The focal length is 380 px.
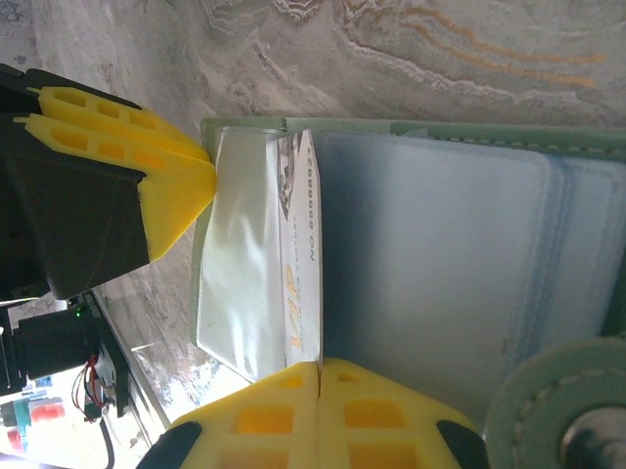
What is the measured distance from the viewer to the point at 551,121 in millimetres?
67

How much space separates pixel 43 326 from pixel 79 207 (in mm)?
331

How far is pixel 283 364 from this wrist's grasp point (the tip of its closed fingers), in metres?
0.03

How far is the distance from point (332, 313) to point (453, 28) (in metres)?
0.07

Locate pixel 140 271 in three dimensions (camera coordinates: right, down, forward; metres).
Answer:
(-0.123, 0.026, 0.270)

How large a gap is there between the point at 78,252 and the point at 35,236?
0.043ft

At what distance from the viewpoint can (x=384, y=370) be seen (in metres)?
0.09

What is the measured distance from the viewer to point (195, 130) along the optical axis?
174 mm

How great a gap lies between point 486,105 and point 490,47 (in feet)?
0.04

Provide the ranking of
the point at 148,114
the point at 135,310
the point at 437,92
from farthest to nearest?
1. the point at 135,310
2. the point at 148,114
3. the point at 437,92

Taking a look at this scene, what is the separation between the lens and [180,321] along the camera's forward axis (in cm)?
22.2

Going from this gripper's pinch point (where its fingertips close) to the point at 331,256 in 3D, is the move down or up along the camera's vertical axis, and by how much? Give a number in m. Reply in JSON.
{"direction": "up", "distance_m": 0.030}

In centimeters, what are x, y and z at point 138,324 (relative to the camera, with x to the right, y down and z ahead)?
(-13.5, 6.9, 29.3)

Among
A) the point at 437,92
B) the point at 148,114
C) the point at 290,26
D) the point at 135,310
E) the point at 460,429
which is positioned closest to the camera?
the point at 460,429

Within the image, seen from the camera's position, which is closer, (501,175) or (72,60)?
(501,175)

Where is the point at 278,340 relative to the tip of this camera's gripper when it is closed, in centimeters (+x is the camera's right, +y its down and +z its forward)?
(-1.3, -0.1, 3.1)

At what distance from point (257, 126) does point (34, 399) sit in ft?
2.71

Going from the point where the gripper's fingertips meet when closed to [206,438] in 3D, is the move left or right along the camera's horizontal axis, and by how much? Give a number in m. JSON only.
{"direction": "left", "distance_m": 0.018}

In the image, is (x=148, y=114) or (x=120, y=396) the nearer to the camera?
(x=148, y=114)

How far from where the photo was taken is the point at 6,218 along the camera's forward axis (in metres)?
0.12

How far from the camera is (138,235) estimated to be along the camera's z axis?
0.13 meters

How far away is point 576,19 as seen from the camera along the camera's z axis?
6.3cm

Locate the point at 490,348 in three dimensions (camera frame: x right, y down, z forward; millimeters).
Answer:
(32, 20, 68)

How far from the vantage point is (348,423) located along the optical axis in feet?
0.22

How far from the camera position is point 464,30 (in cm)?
7.7

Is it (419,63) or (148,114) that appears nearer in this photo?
(419,63)

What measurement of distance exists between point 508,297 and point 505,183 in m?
0.02
